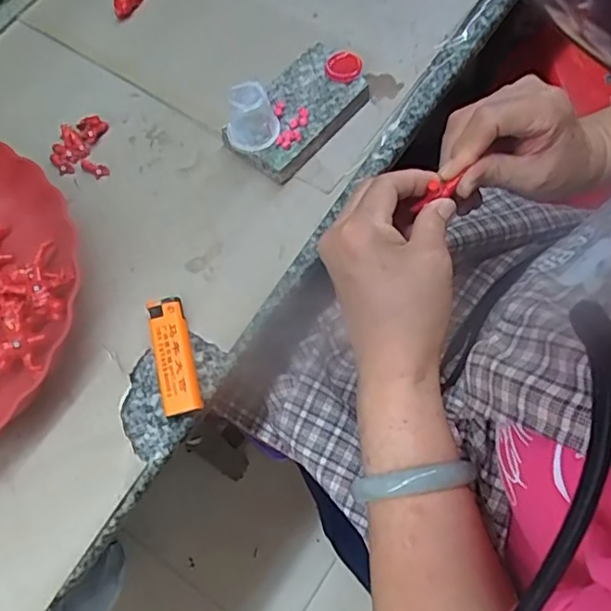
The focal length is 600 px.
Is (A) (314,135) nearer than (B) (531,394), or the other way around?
(B) (531,394)

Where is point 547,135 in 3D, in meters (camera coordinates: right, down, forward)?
(0.145, -0.102, 0.359)

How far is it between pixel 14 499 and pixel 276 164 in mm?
280

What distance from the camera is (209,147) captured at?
0.461 meters

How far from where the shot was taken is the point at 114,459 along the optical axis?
373 millimetres

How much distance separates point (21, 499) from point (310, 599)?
2.514 ft

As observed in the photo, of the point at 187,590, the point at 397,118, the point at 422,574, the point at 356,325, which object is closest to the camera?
the point at 422,574

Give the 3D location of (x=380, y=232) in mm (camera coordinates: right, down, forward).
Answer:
(40, -39, 320)

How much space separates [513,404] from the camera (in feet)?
0.872

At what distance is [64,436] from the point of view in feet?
1.248

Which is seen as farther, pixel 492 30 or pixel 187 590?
pixel 187 590

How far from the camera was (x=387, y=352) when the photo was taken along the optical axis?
1.035ft

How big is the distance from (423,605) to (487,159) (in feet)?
0.825

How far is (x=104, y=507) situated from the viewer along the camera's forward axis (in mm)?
362

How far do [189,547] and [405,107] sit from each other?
2.796 feet

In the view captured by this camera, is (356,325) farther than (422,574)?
Yes

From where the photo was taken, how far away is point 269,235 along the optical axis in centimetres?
42.8

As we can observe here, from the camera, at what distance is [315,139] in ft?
1.466

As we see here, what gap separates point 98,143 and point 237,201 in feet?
0.408

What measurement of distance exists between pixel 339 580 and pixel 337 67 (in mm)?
864

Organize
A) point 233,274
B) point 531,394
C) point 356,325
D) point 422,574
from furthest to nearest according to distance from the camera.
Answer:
1. point 233,274
2. point 356,325
3. point 422,574
4. point 531,394

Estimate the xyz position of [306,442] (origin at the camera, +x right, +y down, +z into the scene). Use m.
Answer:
(0.001, 0.098, 0.430)

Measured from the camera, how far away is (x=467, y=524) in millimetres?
296
